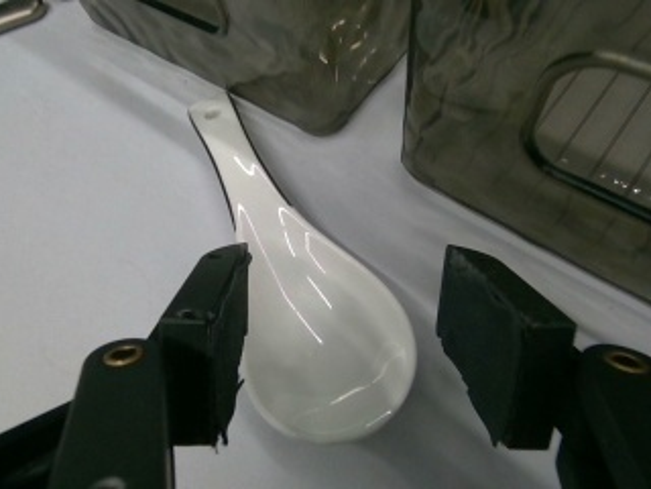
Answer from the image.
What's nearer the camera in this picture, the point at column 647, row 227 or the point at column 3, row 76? point at column 647, row 227
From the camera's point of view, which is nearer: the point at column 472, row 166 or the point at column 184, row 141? point at column 472, row 166
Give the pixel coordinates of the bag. Can't see any bag
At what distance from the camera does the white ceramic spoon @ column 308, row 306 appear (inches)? 4.7
